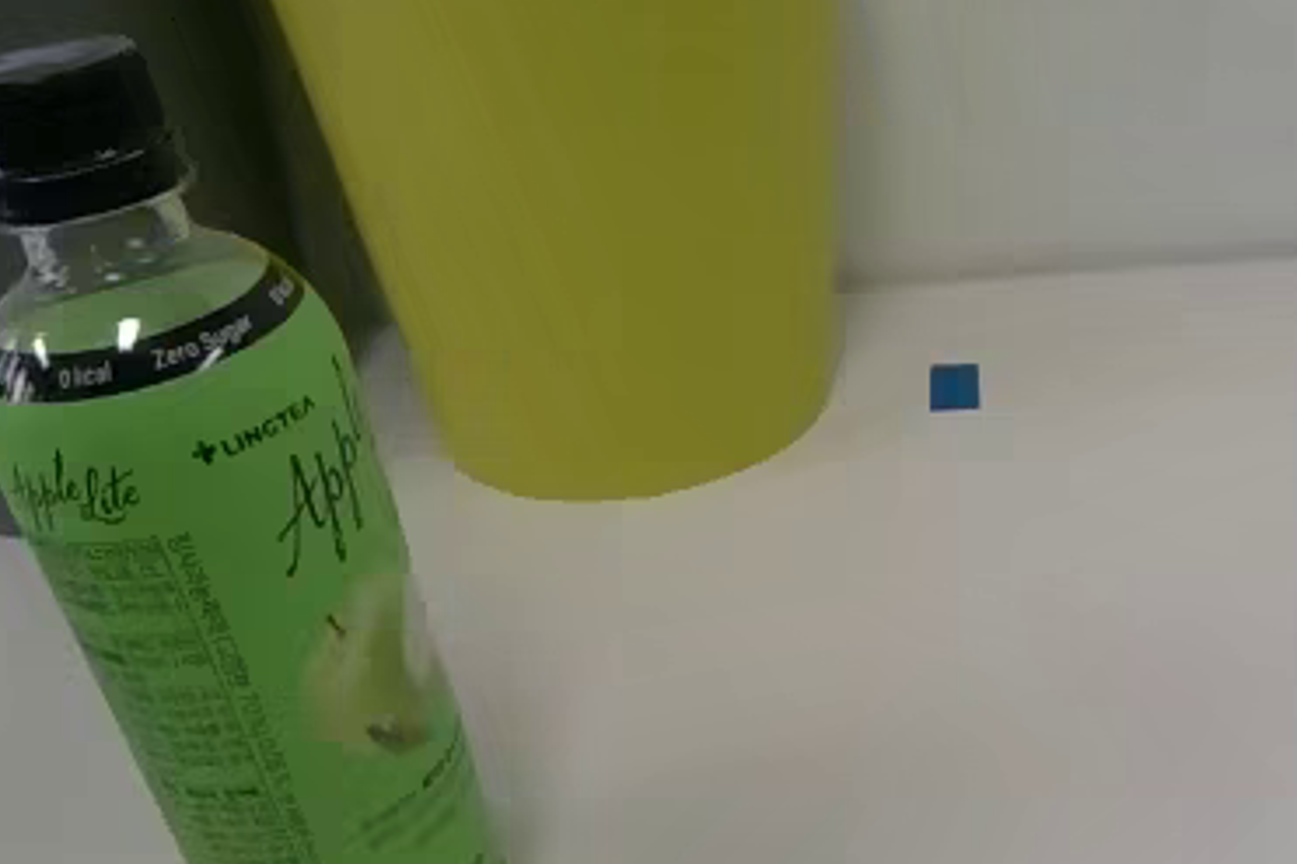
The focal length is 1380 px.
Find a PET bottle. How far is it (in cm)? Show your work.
Location: (235, 606)
Edge pixels: (62, 608), (378, 458)
Span in the image = √((378 - 62)² + (608 - 458)²) = 350 px
True span ≈ 6.0 cm
Depth = focal length · true span / span in the image = 1380 · 6.0 / 350 = 23.7 cm
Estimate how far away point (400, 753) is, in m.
0.27
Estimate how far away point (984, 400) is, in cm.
52.4
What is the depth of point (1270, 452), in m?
0.47
